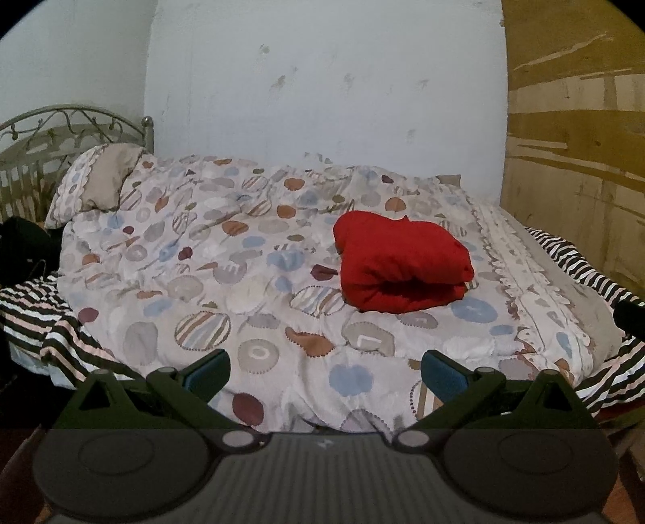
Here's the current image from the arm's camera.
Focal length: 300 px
How far is the red garment at (398, 265) away from the pillow at (100, 181), in inches? Answer in JSON.
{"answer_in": 36.6}
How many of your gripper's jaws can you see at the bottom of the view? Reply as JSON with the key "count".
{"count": 2}
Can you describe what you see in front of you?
I see a bed with a pale cover printed with rounded shapes in grey, blue, brown and dark red, over a striped sheet. A folded red cloth item lies on top, and a pillow rests near the metal headboard on the left. Behind the bed is a marked white wall, with a worn brown panel on the right.
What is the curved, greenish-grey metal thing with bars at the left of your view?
The bed's headboard
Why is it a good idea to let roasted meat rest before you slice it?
Resting helps the meat keep more of its juices when it is cut.
which of the pillow at (100, 181) and the red garment at (398, 265) does the camera see from farther away
Answer in JSON.
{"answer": "pillow"}
